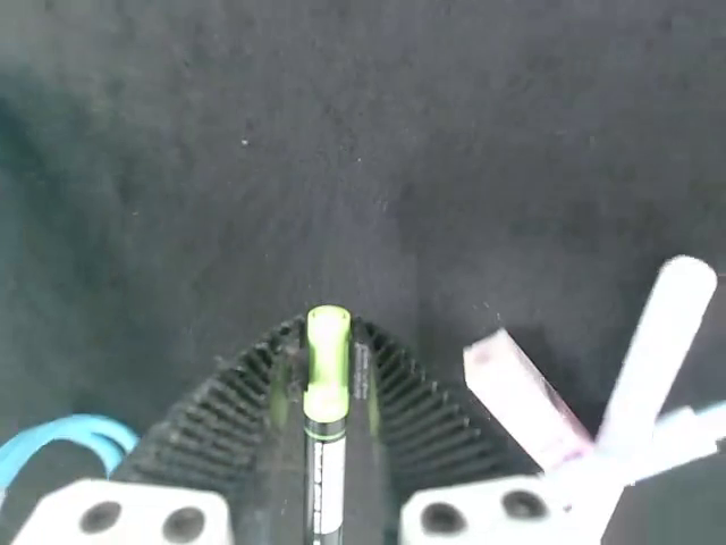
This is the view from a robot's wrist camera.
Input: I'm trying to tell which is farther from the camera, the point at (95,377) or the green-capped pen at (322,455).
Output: the point at (95,377)
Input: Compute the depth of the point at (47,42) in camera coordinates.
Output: 13.0 cm
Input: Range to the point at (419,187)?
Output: 14.4 cm
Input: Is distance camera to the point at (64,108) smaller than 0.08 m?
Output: no
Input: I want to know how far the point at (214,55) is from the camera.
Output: 12.9 cm
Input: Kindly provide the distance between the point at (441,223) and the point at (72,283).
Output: 12.0 cm
